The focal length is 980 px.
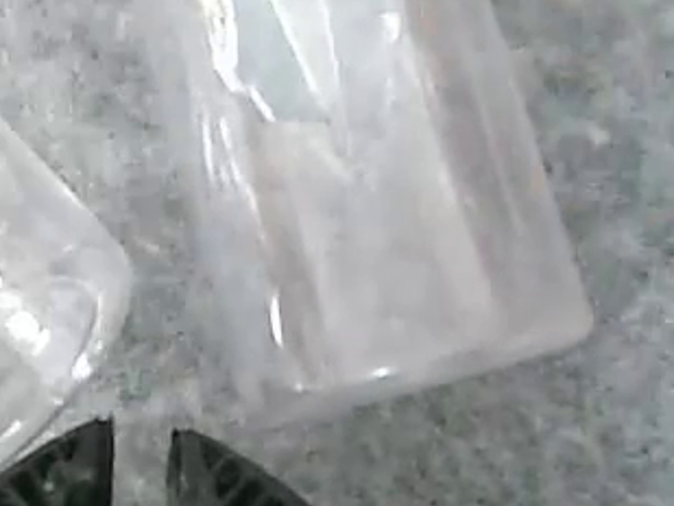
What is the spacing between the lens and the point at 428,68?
0.152 meters

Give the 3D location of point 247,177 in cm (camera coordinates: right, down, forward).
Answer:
(-1.3, -1.1, 14.7)

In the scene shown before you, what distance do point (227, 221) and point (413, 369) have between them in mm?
35

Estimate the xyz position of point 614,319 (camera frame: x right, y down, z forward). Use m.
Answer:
(0.041, 0.010, 0.155)

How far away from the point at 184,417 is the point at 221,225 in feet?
0.095

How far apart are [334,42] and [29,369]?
6.7 centimetres

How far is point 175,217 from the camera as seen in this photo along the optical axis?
0.477 feet

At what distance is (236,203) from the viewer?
0.481ft

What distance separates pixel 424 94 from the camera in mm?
151

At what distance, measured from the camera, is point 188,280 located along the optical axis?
0.142 m

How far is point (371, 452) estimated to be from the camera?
0.144 m

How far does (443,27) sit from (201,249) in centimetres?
5.0

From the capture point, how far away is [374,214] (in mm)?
145

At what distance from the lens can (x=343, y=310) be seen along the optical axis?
5.62 inches

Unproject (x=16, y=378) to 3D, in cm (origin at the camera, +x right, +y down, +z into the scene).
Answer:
(-4.7, 1.9, 14.1)

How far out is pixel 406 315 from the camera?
0.146 m

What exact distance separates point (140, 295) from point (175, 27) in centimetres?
4.1

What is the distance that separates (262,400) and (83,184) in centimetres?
4.2
